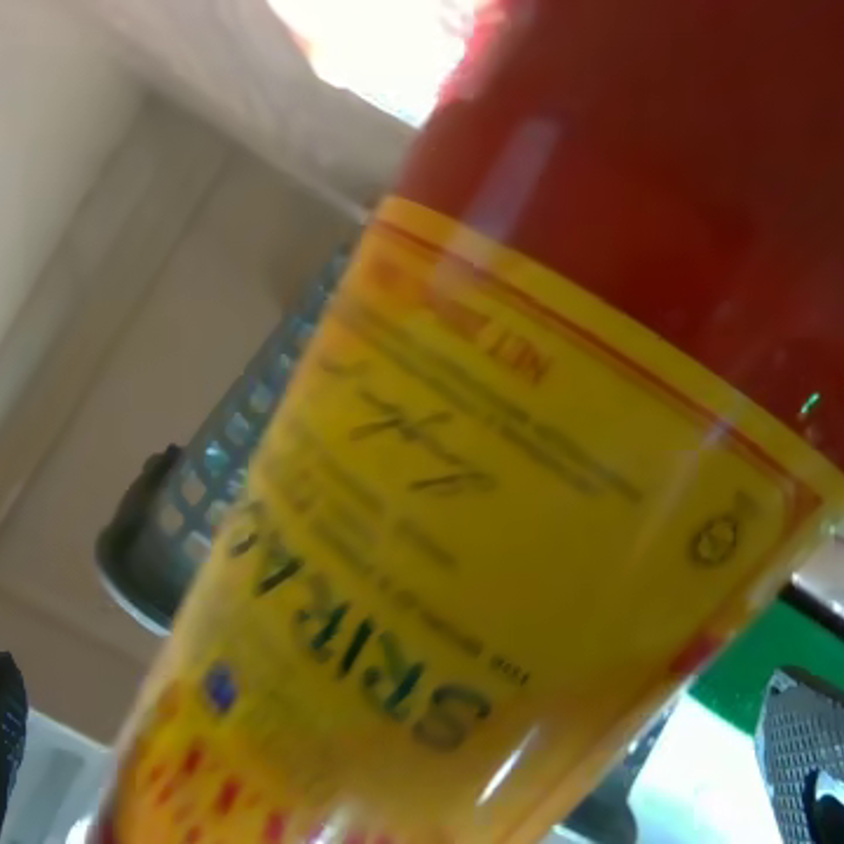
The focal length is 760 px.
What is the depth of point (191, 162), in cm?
84.5
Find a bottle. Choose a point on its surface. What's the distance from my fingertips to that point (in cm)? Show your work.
Where the fingertips would meet: pixel (389, 699), depth ≈ 9.5 cm
Bottle: pixel (718, 230), depth ≈ 5.8 cm
Ahead = object depth - fingertip depth = 5.8 - 9.5 = -3.7 cm
Right of the fingertips ≈ 2.5 cm
Down from the fingertips ≈ -4.9 cm
Distance = √(ahead² + right² + down²) = √((-3.7)² + 2.5² + (-4.9)²) = 6.6 cm
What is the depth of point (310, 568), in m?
0.07
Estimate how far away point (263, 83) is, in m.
0.36
